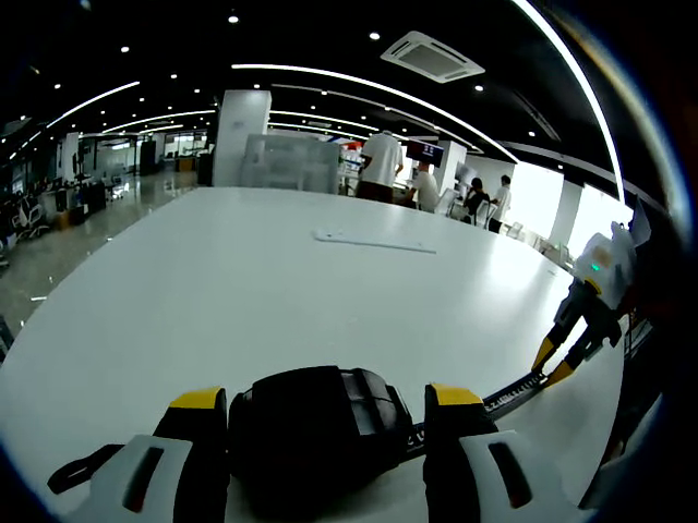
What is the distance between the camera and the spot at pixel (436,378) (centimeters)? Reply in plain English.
Relative to the camera, the spot at pixel (436,378) sits at a depth of 18.9 centimeters.

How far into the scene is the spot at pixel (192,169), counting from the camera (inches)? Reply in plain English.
The spot at pixel (192,169) is at a depth of 185.7 inches.

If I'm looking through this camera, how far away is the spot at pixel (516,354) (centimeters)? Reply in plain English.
The distance between the lens and the spot at pixel (516,354) is 22.9 centimeters.

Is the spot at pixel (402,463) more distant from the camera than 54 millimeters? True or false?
true

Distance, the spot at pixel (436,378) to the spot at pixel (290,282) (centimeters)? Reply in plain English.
The direct distance between the spot at pixel (436,378) and the spot at pixel (290,282) works out to 20.6 centimeters.

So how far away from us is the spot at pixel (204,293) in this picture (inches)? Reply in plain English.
The z-distance from the camera to the spot at pixel (204,293) is 9.3 inches.

